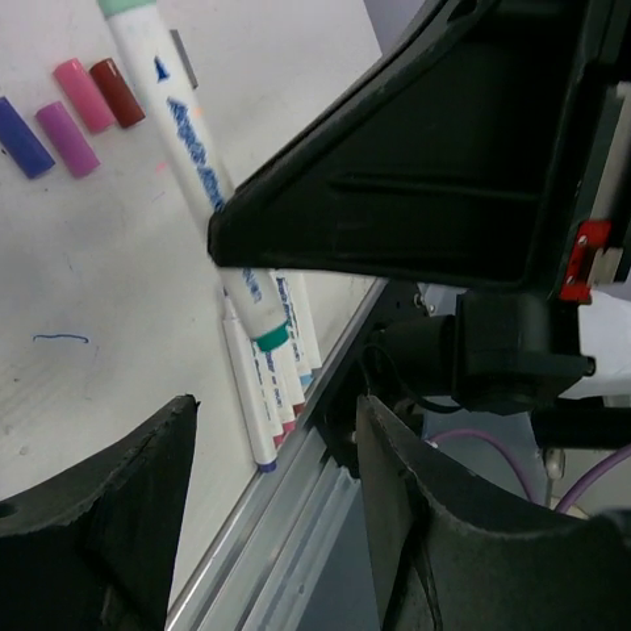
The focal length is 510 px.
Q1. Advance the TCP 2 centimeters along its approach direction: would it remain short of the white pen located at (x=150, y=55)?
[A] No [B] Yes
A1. [B] Yes

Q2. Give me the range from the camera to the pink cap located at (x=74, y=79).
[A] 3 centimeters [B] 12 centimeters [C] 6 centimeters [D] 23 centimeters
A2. [D] 23 centimeters

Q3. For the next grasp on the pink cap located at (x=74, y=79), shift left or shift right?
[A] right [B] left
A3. [B] left

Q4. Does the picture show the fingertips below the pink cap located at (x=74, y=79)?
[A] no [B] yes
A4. [B] yes

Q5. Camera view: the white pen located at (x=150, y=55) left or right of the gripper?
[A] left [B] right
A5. [A] left

